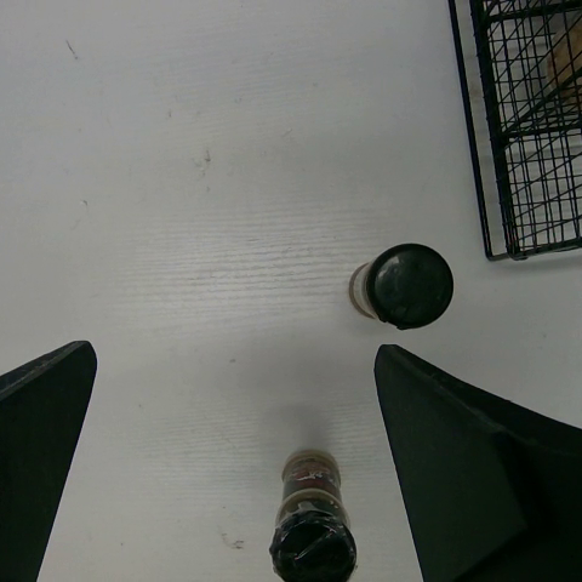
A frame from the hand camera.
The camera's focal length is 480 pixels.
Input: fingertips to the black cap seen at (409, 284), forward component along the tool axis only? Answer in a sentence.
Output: The approach depth from the fingertips to the black cap seen at (409, 284) is about 2.6 inches.
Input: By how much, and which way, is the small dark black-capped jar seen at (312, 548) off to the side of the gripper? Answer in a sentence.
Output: To line the gripper up with the small dark black-capped jar seen at (312, 548), it needs to move 1.3 inches right.
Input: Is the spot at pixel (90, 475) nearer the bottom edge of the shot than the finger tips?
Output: Yes.
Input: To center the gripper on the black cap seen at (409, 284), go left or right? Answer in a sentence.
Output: For alignment with the black cap seen at (409, 284), the direction of travel is right.
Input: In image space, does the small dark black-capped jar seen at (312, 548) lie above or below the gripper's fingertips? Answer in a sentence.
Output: The small dark black-capped jar seen at (312, 548) appears below the gripper's fingertips in the 2D image.
